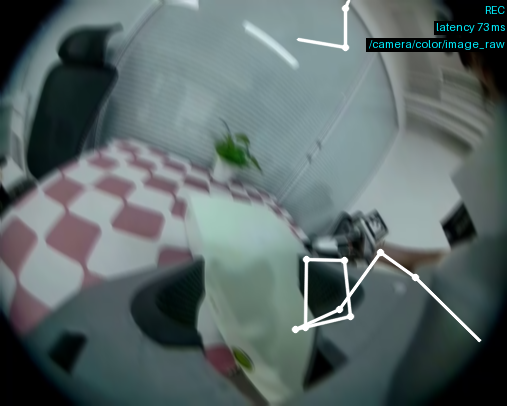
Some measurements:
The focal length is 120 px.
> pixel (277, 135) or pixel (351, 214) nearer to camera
pixel (277, 135)
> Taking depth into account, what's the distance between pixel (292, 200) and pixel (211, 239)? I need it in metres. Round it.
0.82
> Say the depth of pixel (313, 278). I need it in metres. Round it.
0.06
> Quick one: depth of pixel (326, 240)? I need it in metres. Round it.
0.22
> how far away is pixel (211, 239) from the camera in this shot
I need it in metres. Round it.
0.15
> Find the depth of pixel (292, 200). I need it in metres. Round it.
0.89
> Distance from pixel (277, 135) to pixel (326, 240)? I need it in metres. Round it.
0.56
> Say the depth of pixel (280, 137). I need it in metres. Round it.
0.58
